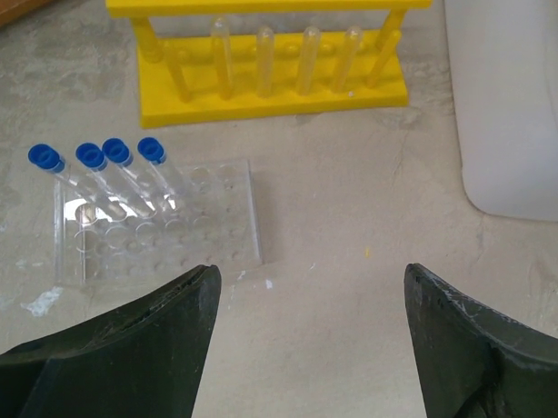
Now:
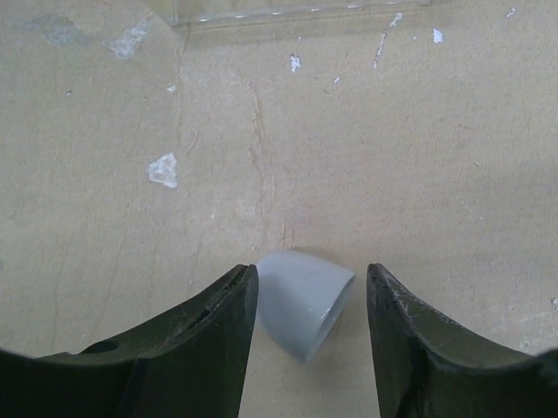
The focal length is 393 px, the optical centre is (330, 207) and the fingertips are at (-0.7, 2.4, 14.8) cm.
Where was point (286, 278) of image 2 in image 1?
out of view
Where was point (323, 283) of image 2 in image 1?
out of view
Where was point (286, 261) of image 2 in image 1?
out of view
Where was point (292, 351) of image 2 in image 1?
out of view
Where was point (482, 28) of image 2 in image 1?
[296, 277]
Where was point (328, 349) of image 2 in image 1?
out of view
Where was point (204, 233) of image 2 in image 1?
out of view
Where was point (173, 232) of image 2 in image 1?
out of view
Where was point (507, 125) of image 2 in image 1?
[316, 338]
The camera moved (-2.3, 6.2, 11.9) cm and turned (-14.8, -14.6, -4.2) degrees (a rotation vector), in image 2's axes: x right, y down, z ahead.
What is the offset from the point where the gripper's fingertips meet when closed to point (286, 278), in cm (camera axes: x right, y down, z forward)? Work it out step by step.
In image 1: out of view, so can't triangulate
Estimated depth ≈ 16.6 cm
Right of the camera = (x − centre x) × depth ÷ focal length = (286 − 330) × 16.6 ÷ 393 = -1.9 cm
Down from the camera = (y − centre y) × depth ÷ focal length = (278 − 207) × 16.6 ÷ 393 = 3.0 cm
From the fingertips = (right, down, depth) − fingertips = (-1.9, 3.0, 16.6) − (-0.7, 2.4, 14.8) = (-1.2, 0.6, 1.8) cm
Between the fingers? maybe
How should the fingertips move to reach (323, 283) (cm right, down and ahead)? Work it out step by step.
In image 1: out of view, so can't triangulate
Estimated depth ≈ 16.4 cm
Right of the camera = (x − centre x) × depth ÷ focal length = (323 − 330) × 16.4 ÷ 393 = -0.3 cm
Down from the camera = (y − centre y) × depth ÷ focal length = (283 − 207) × 16.4 ÷ 393 = 3.2 cm
From the fingertips = (right, down, depth) − fingertips = (-0.3, 3.2, 16.4) − (-0.7, 2.4, 14.8) = (0.4, 0.8, 1.6) cm
Between the fingers? maybe
